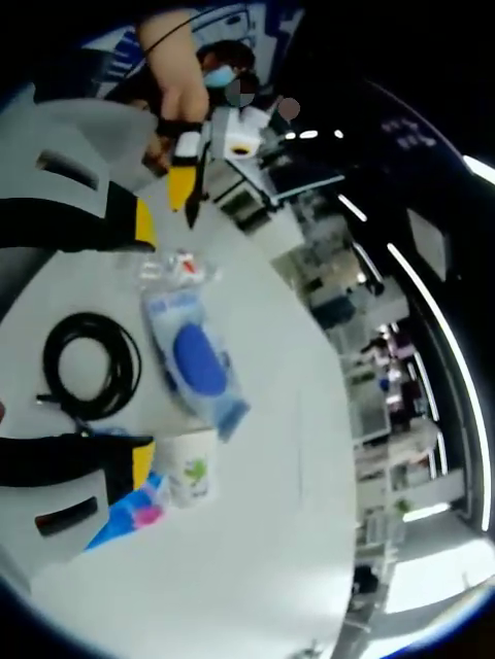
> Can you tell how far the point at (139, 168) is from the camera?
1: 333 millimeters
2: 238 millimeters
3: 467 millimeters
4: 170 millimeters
1
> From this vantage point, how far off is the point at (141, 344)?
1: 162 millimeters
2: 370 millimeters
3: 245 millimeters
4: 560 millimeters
3
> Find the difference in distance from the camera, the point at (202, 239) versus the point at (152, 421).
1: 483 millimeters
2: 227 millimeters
2
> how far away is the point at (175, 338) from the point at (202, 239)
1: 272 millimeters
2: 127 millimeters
1
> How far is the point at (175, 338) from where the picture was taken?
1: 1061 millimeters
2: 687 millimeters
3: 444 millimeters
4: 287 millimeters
4
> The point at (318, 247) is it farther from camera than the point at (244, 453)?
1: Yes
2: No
1
